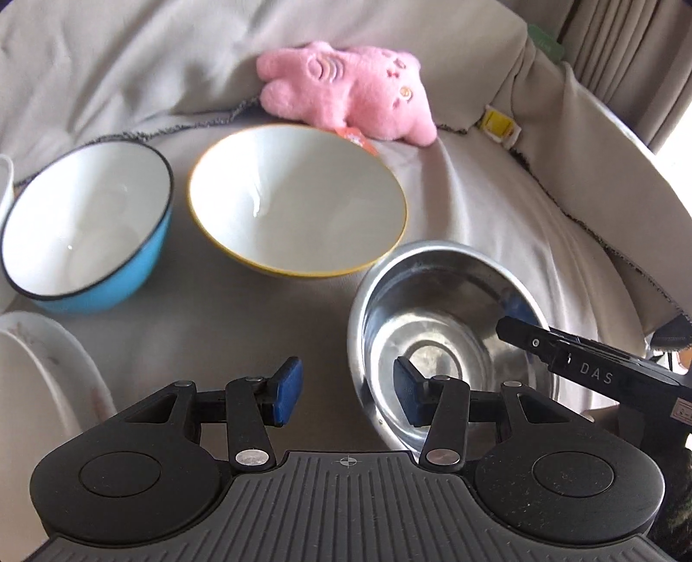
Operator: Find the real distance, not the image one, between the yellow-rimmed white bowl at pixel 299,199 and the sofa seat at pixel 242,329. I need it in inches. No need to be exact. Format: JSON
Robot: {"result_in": 5}
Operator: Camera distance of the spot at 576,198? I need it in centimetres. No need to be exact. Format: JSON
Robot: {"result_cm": 47}
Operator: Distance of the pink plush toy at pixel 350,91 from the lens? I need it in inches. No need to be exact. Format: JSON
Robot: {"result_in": 13}
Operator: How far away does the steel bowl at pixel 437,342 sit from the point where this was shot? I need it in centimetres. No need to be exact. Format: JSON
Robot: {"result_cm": 25}
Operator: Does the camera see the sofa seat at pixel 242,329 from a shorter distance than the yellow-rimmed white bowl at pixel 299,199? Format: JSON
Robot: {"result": true}
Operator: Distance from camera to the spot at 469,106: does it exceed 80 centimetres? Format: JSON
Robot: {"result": false}
